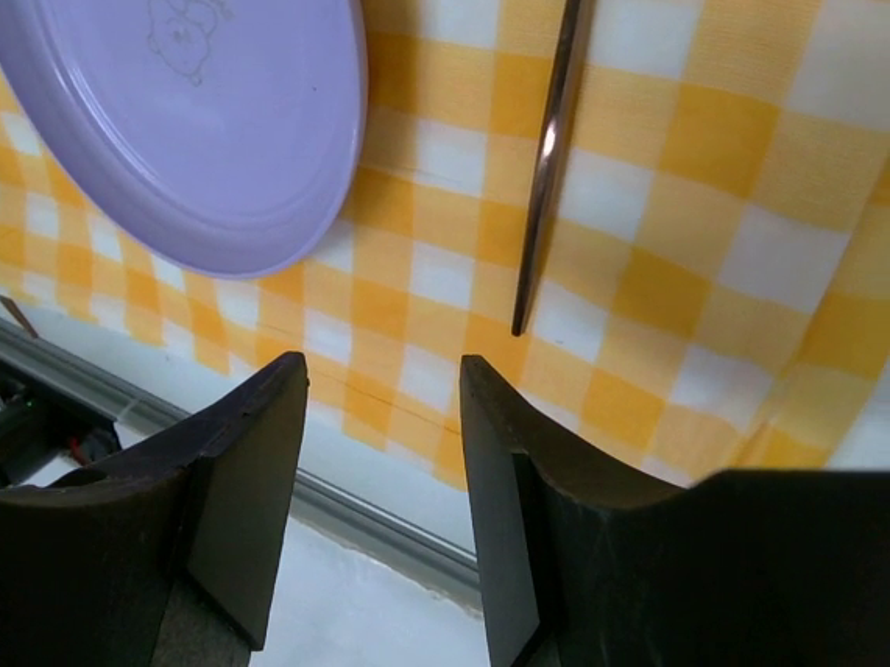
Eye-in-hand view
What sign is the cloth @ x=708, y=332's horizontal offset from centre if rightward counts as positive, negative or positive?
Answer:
positive
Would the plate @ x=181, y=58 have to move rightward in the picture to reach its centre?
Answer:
yes
